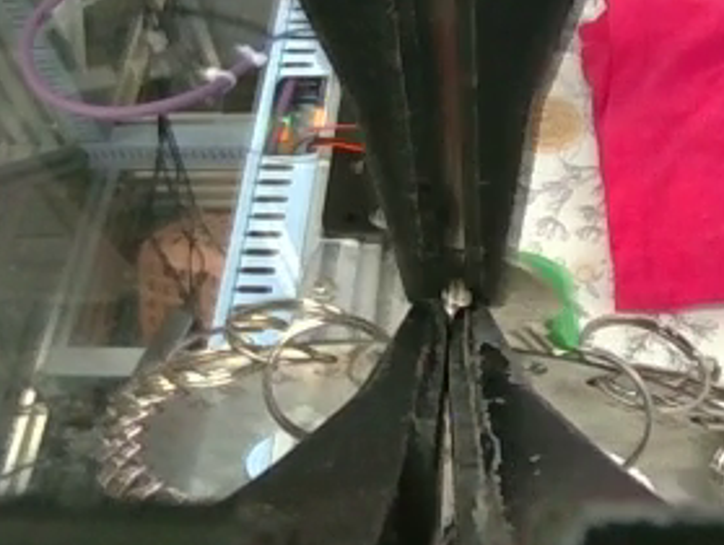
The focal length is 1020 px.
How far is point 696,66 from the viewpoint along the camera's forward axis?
0.532m

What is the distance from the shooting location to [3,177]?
584mm

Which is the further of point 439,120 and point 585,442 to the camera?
point 439,120

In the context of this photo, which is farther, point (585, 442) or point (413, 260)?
point (413, 260)

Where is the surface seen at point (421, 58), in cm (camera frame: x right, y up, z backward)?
(0.7, 2.5, -11.7)

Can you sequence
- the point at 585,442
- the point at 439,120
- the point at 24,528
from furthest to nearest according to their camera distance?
the point at 439,120 > the point at 585,442 > the point at 24,528

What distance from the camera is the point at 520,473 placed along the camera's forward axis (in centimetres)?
8.5

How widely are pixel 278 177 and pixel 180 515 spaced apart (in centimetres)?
52.7

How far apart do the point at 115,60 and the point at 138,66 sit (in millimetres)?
16

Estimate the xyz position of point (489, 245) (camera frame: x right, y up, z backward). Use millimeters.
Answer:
(17, 4, -138)

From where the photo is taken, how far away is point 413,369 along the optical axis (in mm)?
114

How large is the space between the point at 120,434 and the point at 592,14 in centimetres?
35.0

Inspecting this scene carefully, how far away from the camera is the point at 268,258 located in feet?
1.741

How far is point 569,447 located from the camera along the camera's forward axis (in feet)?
0.301

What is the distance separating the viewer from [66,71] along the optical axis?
621 millimetres

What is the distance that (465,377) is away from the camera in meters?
0.113

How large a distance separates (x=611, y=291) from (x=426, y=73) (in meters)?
0.393

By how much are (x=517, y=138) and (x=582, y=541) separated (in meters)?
0.094

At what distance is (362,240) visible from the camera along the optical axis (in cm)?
52.9

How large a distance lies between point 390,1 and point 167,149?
483mm

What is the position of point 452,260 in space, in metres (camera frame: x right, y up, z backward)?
(0.013, 0.002, -0.143)

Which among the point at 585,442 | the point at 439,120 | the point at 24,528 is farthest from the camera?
the point at 439,120
